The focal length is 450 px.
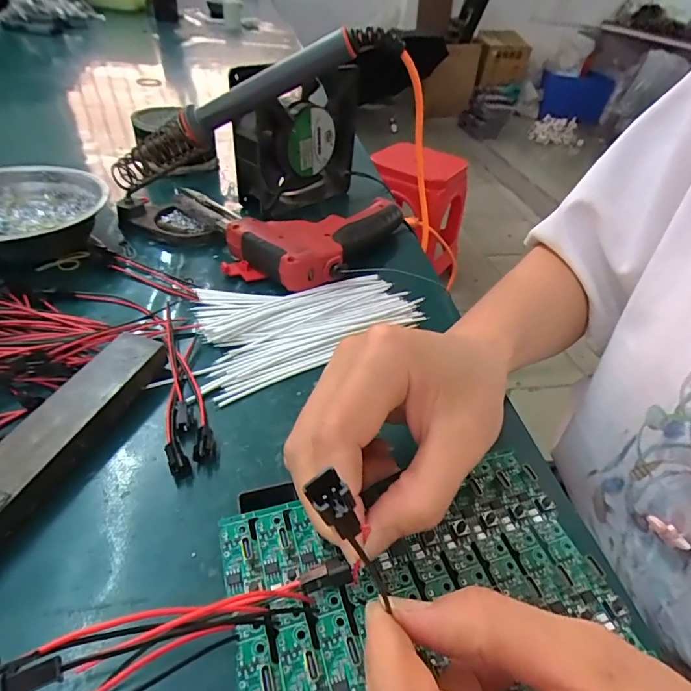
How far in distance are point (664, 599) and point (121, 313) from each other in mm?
353

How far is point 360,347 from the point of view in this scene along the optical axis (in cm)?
16.9

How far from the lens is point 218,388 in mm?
264

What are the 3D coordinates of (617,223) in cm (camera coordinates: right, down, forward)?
(17.4, -7.8, 28.7)

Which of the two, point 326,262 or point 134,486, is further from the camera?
point 326,262

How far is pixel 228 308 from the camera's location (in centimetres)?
31.5

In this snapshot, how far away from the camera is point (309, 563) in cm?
17.3

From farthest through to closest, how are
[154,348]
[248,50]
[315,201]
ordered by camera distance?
1. [248,50]
2. [315,201]
3. [154,348]

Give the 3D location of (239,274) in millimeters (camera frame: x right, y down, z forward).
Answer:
(-82, -55, 350)

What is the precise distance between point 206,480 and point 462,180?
1.47 metres

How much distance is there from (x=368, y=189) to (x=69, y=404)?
386 millimetres

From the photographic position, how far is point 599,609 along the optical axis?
0.17 m

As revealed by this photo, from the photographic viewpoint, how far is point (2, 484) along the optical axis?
0.19m

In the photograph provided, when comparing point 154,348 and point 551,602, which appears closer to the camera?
point 551,602

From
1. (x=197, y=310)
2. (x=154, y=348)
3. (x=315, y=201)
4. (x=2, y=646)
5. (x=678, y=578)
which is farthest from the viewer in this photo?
(x=315, y=201)

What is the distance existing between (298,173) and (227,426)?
0.920 ft

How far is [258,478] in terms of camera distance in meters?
0.23

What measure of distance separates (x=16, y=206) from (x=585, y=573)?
19.14 inches

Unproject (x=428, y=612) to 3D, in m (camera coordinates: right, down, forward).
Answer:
(0.023, 0.076, 0.127)

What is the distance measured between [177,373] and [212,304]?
7.0 cm

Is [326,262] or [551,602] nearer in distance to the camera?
[551,602]

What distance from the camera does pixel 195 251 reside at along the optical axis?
38.1cm

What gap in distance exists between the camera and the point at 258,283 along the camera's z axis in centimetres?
34.5
